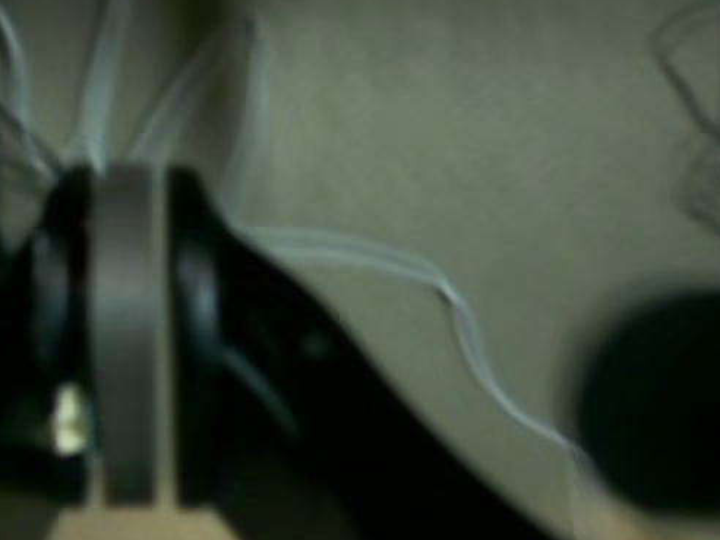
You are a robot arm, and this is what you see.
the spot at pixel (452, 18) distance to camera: 12 inches.
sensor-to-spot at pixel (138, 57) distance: 12 inches.
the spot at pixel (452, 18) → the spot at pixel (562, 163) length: 3 inches.
